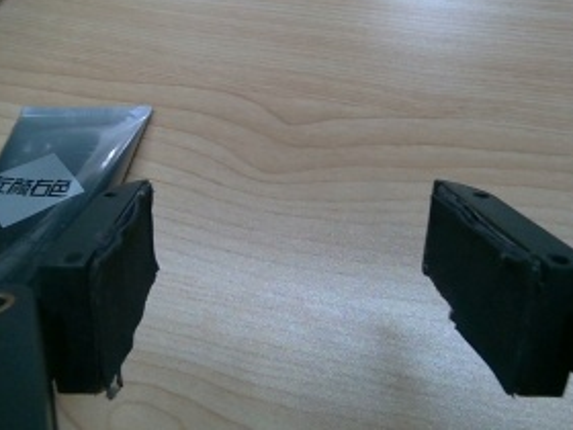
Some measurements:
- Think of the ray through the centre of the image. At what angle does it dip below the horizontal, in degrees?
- 63°
